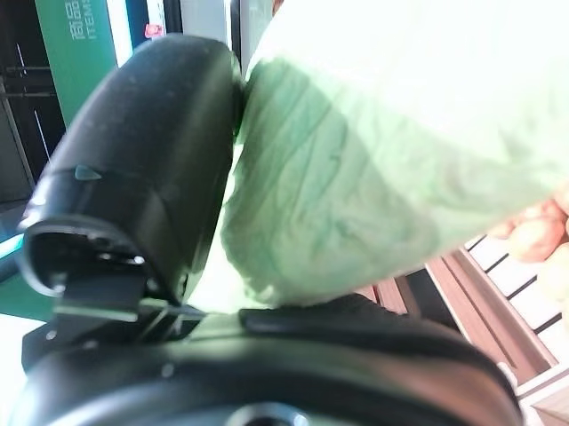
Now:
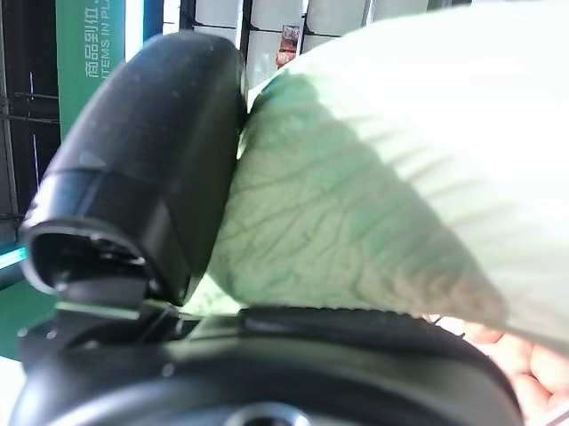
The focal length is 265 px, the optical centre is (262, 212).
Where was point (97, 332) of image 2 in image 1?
on the gripper
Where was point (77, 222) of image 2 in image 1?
on the gripper
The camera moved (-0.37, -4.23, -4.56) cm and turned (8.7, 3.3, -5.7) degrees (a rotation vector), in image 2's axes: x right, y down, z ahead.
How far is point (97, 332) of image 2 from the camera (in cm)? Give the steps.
Match in image 1: it moves with the camera, so can't triangulate
Estimated depth ~ 5.2 cm
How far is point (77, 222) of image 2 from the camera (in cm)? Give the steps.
Match in image 1: it moves with the camera, so can't triangulate
Estimated depth ~ 5.1 cm
